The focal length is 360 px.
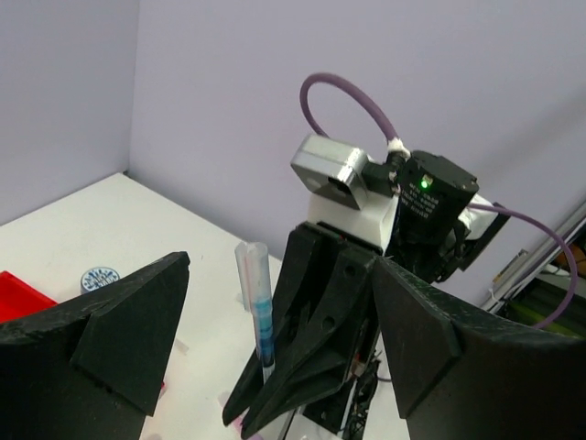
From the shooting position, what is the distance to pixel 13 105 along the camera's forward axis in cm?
64.9

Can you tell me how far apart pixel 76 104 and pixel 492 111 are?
0.84 metres

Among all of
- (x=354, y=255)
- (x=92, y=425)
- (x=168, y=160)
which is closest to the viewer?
(x=92, y=425)

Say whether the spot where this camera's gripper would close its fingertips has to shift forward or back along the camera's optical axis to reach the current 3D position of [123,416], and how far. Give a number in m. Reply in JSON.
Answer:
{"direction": "back", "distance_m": 0.054}

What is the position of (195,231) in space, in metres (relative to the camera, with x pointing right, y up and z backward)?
(-0.249, -0.021, -0.918)

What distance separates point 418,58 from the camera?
645 mm

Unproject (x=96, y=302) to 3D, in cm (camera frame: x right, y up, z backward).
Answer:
(-5.0, -2.0, -9.2)

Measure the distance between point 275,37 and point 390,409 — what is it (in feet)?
2.55

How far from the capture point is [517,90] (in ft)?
2.00

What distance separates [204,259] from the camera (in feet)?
2.80

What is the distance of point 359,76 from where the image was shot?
2.292ft

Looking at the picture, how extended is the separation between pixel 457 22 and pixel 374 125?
22.2 centimetres

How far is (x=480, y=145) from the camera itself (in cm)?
67.7

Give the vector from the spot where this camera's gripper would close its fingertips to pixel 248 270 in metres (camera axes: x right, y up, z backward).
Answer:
(-0.014, -0.005, -0.012)

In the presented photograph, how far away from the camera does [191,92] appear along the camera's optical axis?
852mm

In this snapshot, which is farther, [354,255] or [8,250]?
[8,250]

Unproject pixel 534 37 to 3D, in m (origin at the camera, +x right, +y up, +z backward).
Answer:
(0.385, 0.297, -0.567)

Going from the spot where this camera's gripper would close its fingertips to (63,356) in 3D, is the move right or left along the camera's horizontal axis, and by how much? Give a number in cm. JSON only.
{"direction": "left", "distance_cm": 3.9}

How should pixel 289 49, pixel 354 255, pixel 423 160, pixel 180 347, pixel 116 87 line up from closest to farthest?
pixel 354 255
pixel 423 160
pixel 180 347
pixel 289 49
pixel 116 87

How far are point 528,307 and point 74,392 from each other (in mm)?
3080

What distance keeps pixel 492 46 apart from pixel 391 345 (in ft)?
2.15

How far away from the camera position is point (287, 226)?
3.076 feet

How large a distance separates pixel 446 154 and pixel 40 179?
0.86m

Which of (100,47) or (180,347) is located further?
(100,47)

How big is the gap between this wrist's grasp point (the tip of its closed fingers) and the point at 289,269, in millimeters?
82

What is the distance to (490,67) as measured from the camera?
2.001 feet

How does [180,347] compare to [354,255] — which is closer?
[354,255]
